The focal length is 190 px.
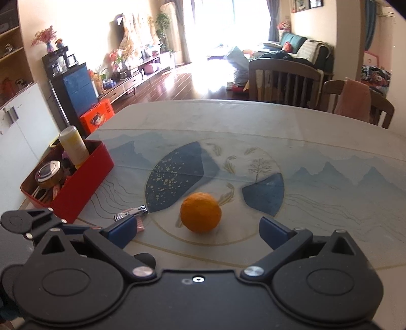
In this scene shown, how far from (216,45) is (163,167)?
4051mm

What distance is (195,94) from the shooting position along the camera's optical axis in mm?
2596

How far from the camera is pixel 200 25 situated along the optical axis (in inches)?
140.80

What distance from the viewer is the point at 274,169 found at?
0.329 metres

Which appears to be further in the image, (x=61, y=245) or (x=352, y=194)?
(x=352, y=194)

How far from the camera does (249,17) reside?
3.137m

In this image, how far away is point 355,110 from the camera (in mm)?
662

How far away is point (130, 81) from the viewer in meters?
2.695

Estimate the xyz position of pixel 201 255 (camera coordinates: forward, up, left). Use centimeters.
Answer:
(23.5, -10.6, -0.4)

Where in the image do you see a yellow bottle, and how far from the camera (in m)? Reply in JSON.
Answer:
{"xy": [73, 146], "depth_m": 0.321}

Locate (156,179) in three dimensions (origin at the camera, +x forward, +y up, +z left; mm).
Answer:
(347, -9, 79)

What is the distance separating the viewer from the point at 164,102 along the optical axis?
0.610 metres

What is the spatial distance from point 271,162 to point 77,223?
1.259 ft

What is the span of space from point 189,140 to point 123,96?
3.043m

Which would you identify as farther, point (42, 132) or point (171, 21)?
point (171, 21)

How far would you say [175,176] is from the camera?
0.347 metres

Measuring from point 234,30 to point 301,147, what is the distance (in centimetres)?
460.7

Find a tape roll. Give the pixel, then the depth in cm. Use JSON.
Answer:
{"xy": [49, 174], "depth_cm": 32.5}

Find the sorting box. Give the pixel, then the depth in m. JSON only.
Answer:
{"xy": [76, 188], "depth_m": 0.295}

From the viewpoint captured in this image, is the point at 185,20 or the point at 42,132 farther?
the point at 185,20
